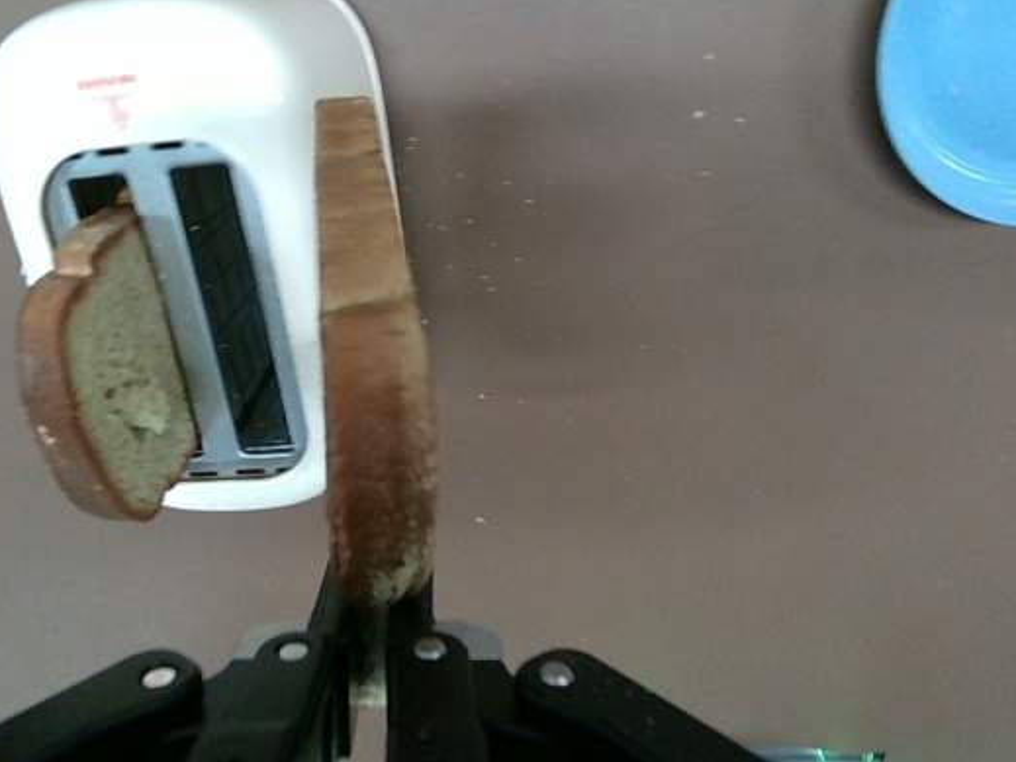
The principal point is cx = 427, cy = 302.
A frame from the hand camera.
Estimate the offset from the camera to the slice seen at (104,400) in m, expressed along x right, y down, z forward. -0.112, 0.034, 0.263
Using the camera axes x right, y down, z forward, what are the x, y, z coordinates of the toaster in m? -0.090, -0.072, 0.265
